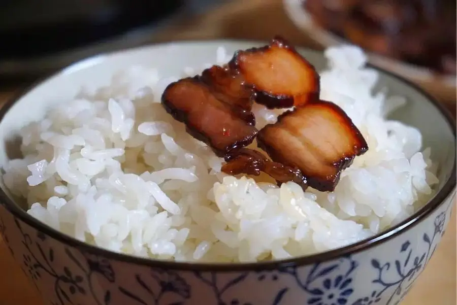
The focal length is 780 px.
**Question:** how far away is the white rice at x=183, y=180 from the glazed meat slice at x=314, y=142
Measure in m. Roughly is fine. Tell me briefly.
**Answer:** ~0.03 metres

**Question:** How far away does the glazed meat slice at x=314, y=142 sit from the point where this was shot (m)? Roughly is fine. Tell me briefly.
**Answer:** The glazed meat slice at x=314, y=142 sits about 0.20 metres away.

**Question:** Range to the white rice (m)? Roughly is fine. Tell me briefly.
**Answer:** 0.19 metres, roughly.

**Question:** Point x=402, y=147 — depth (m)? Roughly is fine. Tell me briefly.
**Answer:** The camera is 0.22 metres from point x=402, y=147.

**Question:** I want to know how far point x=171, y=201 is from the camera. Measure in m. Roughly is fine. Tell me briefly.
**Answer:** Point x=171, y=201 sits about 0.19 metres away.

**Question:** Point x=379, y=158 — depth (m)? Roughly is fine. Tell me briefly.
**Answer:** Roughly 0.21 metres.

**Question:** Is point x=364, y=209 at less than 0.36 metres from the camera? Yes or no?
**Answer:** Yes.

